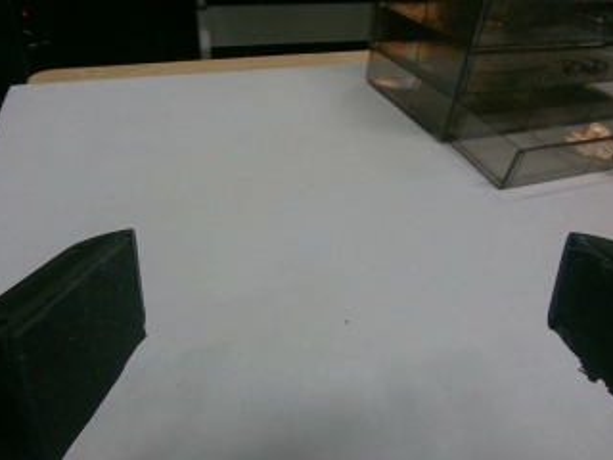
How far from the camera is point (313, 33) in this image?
175.2 cm

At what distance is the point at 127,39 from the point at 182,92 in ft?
4.371

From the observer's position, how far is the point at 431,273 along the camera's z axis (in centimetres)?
21.5

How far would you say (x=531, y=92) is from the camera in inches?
12.85

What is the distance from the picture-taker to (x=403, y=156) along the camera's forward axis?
0.306m

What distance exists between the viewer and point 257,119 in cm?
33.8

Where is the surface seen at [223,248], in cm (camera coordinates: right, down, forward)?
(-4.4, 1.0, 22.1)

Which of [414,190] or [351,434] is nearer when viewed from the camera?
[351,434]

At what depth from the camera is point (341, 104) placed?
0.371 meters

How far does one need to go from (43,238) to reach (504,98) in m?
0.327

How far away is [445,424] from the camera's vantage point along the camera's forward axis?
0.155m

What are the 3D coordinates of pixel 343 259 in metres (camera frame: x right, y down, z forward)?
(0.020, 0.016, 0.219)

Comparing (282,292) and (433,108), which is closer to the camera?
(282,292)

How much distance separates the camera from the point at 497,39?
284 millimetres

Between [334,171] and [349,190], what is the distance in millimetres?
24

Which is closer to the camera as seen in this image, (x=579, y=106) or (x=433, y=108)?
(x=433, y=108)
